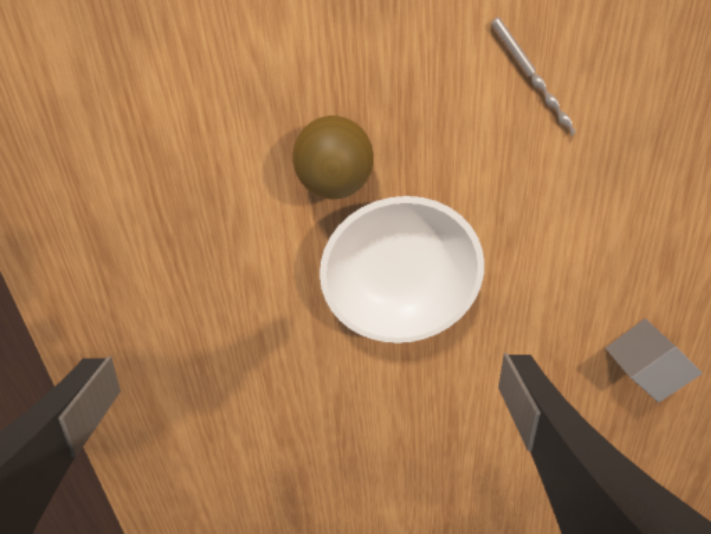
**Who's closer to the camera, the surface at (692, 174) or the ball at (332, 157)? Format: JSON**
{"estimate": "ball at (332, 157)"}

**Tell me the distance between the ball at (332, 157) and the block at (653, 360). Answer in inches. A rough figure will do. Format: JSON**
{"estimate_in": 8}

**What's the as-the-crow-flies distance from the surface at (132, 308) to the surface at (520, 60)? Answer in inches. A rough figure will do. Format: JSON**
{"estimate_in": 9}

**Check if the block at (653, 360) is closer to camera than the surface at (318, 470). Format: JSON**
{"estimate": true}

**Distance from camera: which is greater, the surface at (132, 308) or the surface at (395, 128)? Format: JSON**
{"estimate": "surface at (132, 308)"}

